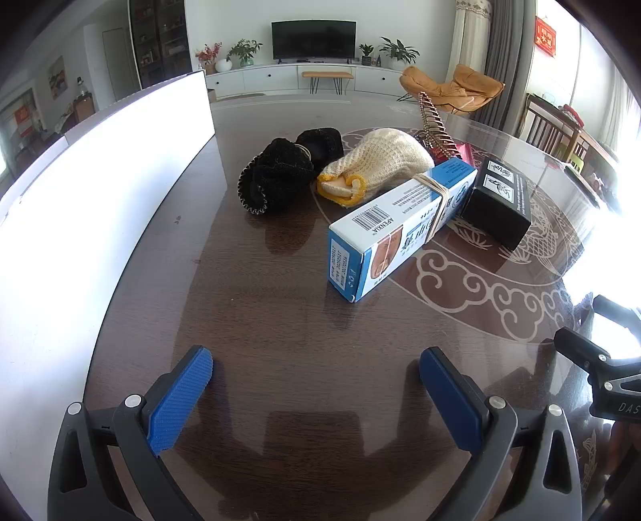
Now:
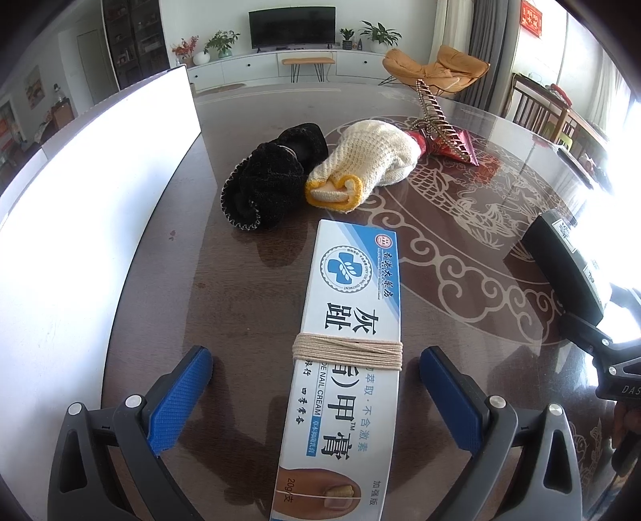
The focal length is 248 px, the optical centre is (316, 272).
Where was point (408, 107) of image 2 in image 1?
[413, 120]
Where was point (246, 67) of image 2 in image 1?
[266, 77]
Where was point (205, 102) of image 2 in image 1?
[222, 107]
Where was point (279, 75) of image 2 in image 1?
[298, 87]
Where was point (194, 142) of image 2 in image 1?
[208, 142]
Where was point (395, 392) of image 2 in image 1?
moved
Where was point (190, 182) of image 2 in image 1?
[200, 176]
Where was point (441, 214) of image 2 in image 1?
hidden
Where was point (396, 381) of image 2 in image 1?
moved
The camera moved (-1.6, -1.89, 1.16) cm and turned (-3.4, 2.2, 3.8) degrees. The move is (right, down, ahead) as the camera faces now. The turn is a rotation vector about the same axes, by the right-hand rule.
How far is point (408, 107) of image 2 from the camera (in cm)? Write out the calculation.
Same point in image 1: (413, 120)
Lens distortion: too large to triangulate
Estimated depth ≈ 31.7 cm
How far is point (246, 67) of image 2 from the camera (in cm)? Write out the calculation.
Same point in image 1: (266, 77)
Lens distortion: too large to triangulate
Estimated depth ≈ 178.2 cm
